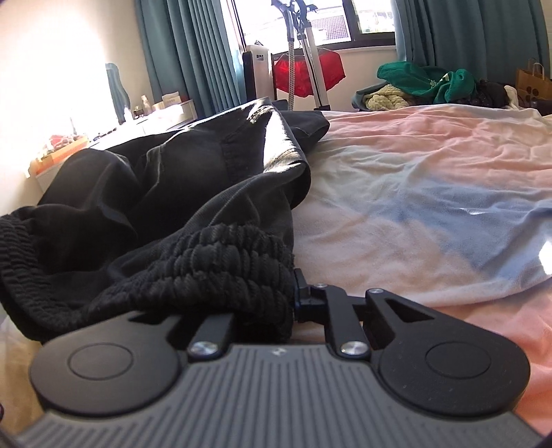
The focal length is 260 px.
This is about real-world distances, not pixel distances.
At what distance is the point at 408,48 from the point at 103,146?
177.0 cm

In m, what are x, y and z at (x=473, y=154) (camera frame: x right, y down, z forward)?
(0.320, -0.101, 0.333)

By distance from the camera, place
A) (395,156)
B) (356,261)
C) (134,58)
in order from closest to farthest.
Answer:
(356,261) → (395,156) → (134,58)

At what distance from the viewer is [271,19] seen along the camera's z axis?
1523 millimetres

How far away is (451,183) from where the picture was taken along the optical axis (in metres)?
0.279

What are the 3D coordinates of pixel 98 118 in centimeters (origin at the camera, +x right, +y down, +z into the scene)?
(-116.6, -61.8, 124.6)

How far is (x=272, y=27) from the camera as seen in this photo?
1561mm

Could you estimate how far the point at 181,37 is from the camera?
4.853 feet

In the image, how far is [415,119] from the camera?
0.458 metres

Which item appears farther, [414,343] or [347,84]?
[347,84]

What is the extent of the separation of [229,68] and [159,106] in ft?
1.806

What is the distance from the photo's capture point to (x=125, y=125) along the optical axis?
1186 mm

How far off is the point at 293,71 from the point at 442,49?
1000 millimetres

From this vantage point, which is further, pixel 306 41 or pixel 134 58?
pixel 134 58

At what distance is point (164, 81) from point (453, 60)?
2092 mm

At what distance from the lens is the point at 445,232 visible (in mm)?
210

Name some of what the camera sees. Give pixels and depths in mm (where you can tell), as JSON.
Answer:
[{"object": "sheet", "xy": [431, 193], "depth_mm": 267}, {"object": "ribbed waistband", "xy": [224, 262]}, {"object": "paper bag", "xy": [533, 82]}, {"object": "trousers", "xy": [190, 179]}]

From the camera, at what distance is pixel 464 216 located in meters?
0.220
